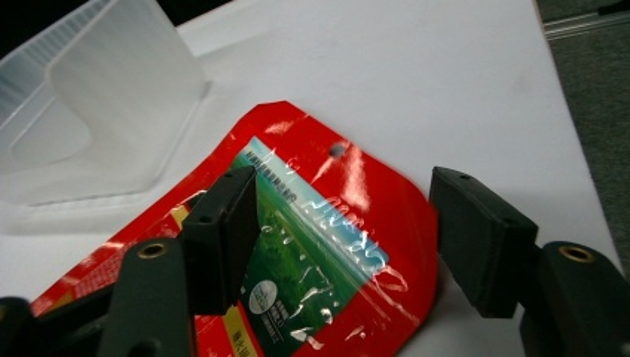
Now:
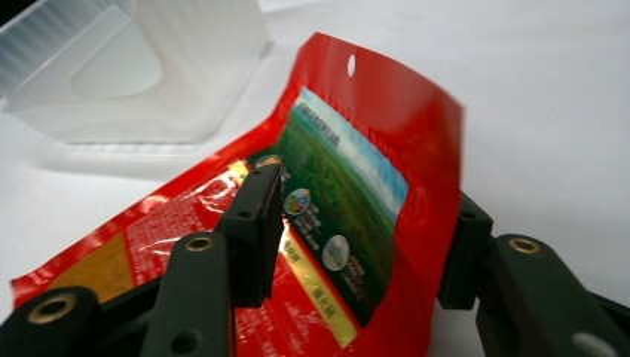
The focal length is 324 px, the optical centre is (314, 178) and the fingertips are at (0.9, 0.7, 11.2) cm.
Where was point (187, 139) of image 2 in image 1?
[135, 188]
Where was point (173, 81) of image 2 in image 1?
[104, 139]
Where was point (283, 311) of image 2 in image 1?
[205, 356]
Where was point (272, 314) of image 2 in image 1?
out of view
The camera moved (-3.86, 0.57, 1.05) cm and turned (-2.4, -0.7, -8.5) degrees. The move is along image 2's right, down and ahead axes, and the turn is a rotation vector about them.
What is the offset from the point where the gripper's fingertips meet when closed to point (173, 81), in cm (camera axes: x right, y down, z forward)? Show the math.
Match in image 1: (104, 139)
Lens distortion: small
With the camera's turn undone = (104, 139) rotated by (2.4, 0.7, 8.5) degrees = (117, 95)
Disparity in x = 117 - 173 = -56 px
Pixels from centre = 117 - 314 = -197 px
Depth = (focal length * move right - pixels from centre * move ahead) / disparity = (324 * (-3.86) - (-197) * 1.05) / (-56) = (-1250.64 - (-206.85)) / (-56) = -1043.79 / (-56) = 18.6 cm
Right of the camera = (x - centre x) * depth / focal length = (173 - 314) * 18.6 / 324 = -8.1 cm
Down from the camera = (y - centre y) * depth / focal length = (81 - 178) * 18.6 / 324 = -5.6 cm
Offset = (right, down, depth) - fingertips = (-8.1, -5.6, 18.6) - (0.9, 0.7, 11.2) = (-9.0, -6.3, 7.4) cm
Between the fingers? no
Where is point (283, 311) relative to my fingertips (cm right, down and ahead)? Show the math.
Match in image 1: (205, 356)
Lens distortion: small
With the camera's turn undone = (205, 356) rotated by (2.4, 0.7, 8.5) degrees = (188, 321)
Disparity in x = 188 - 283 = -95 px
Pixels from centre = 188 - 314 = -126 px
Depth = (focal length * move right - pixels from centre * move ahead) / disparity = (324 * (-3.86) - (-126) * 1.05) / (-95) = (-1250.64 - (-132.3)) / (-95) = -1118.34 / (-95) = 11.8 cm
Right of the camera = (x - centre x) * depth / focal length = (283 - 314) * 11.8 / 324 = -1.1 cm
Down from the camera = (y - centre y) * depth / focal length = (311 - 178) * 11.8 / 324 = 4.8 cm
Offset = (right, down, depth) - fingertips = (-1.1, 4.8, 11.8) - (0.9, 0.7, 11.2) = (-2.0, 4.1, 0.6) cm
Between the fingers? no
